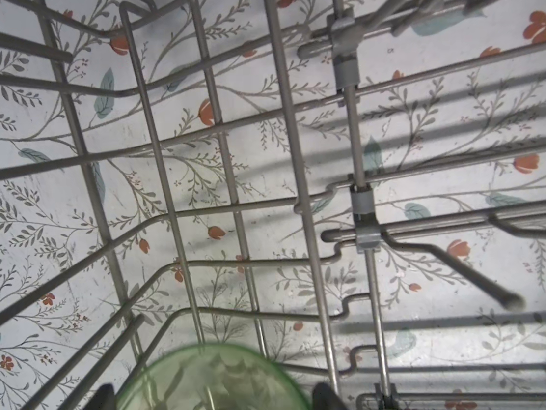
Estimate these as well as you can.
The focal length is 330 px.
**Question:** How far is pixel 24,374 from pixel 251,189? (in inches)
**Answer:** About 10.8 inches, straight-line.

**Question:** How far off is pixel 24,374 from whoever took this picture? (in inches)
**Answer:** Its depth is about 10.5 inches.

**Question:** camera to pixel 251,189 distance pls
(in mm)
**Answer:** Approximately 214 millimetres.

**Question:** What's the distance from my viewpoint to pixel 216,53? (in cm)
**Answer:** 19.9 centimetres or so.

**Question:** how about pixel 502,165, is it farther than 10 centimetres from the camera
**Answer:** yes

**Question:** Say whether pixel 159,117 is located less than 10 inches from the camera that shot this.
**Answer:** yes

